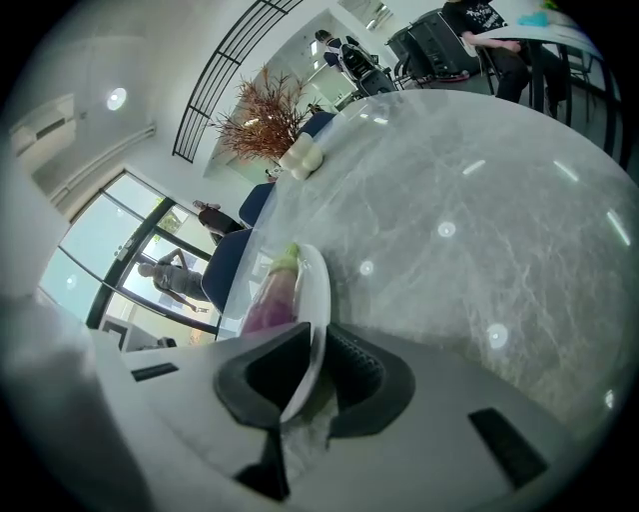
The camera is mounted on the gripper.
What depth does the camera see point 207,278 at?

approximately 52.7 cm

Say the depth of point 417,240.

approximately 9.5 cm

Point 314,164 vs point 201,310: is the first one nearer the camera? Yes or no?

yes

